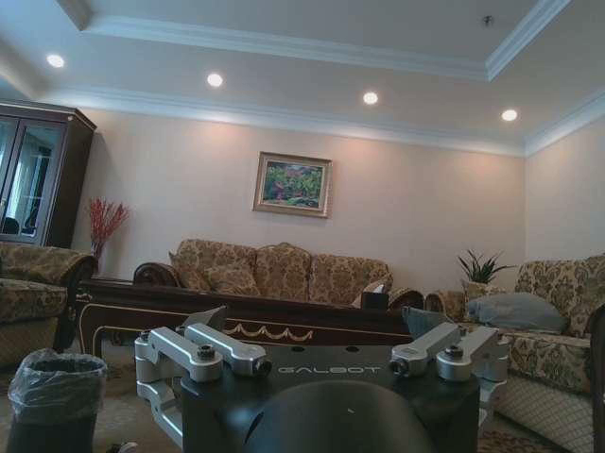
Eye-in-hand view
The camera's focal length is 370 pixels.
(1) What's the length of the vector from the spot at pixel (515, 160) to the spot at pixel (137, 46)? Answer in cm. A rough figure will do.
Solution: 406cm
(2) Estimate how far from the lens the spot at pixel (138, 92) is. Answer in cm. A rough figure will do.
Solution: 399cm
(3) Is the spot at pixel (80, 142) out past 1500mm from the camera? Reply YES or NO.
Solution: YES
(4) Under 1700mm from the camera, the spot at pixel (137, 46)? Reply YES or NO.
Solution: NO
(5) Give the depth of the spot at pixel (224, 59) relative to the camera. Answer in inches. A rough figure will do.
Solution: 128in
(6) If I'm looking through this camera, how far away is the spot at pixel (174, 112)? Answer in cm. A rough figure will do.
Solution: 402cm
